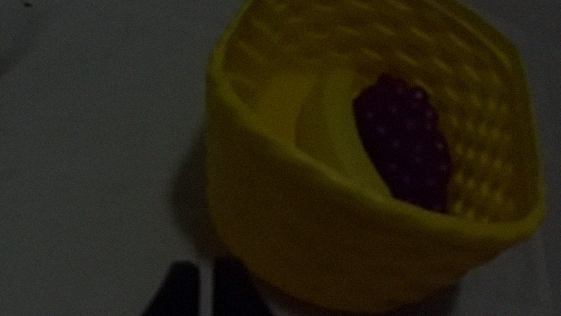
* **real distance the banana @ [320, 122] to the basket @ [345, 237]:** 12.5cm
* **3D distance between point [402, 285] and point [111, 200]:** 16.1cm
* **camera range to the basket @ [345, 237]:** 26.0cm
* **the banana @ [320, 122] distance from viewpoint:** 37.2cm
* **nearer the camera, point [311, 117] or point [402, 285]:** point [402, 285]
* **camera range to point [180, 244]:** 32.0cm
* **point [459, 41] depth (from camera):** 40.3cm
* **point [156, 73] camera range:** 40.6cm
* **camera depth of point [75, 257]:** 29.3cm
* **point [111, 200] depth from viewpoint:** 32.4cm
